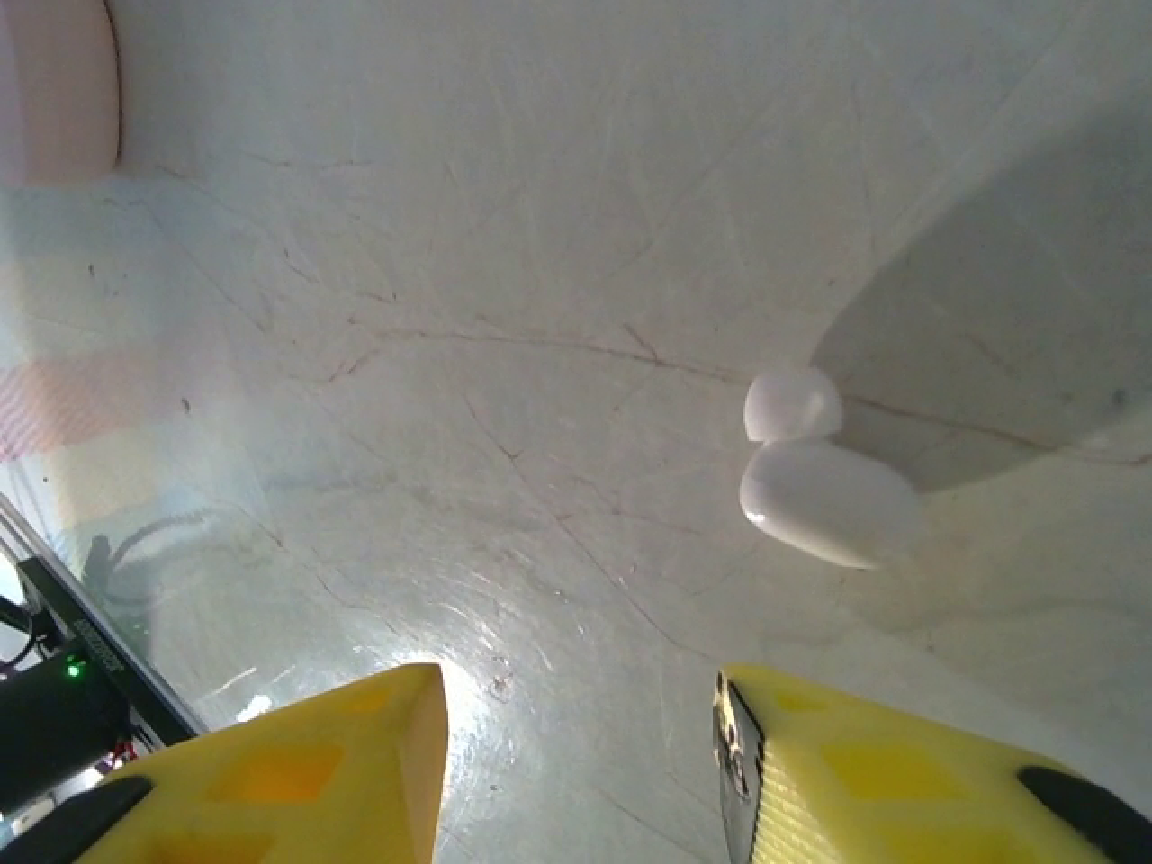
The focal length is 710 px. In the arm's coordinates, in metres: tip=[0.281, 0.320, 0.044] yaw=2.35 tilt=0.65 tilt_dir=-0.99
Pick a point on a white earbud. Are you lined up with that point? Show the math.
White earbud: pixel (810, 477)
Spot straight below the gripper: (698, 588)
Gap right in the picture ≈ 0.017 m
Gap up in the picture ≈ 0.024 m
Picture right, in the arm's axes = (cos(yaw), sin(yaw)) = (cos(2.35), sin(2.35)) = (-0.703, 0.711)
Picture up, in the arm's axes = (-sin(yaw), cos(yaw)) = (-0.711, -0.703)
Move = gap right × picture right + gap up × picture up = 0.017 × (-0.703, 0.711) + 0.024 × (-0.711, -0.703) = (-0.029, -0.005) m
Target = tip + move = (0.281, 0.320) + (-0.029, -0.005) = (0.252, 0.315) m
Length of the move = √((-0.029)² + (-0.005)²) = 0.029 m
Lined up (within 0.02 m)? 0.029 ≥ 0.02, so no
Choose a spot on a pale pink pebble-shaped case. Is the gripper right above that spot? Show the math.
Pale pink pebble-shaped case: pixel (54, 90)
Spot straight below the gripper: (698, 588)
Gap right in the picture ≈ -0.169 m
Gap up in the picture ≈ 0.088 m
Picture right, in the arm's axes = (cos(yaw), sin(yaw)) = (cos(2.35), sin(2.35)) = (-0.703, 0.711)
Picture up, in the arm's axes = (-sin(yaw), cos(yaw)) = (-0.711, -0.703)
Move = gap right × picture right + gap up × picture up = -0.169 × (-0.703, 0.711) + 0.088 × (-0.711, -0.703) = (0.056, -0.182) m
Target = tip + move = (0.281, 0.320) + (0.056, -0.182) = (0.337, 0.138) m
Length of the move = √(0.056² + (-0.182)²) = 0.190 m
Lined up (within 0.02 m)? 0.190 ≥ 0.02, so no
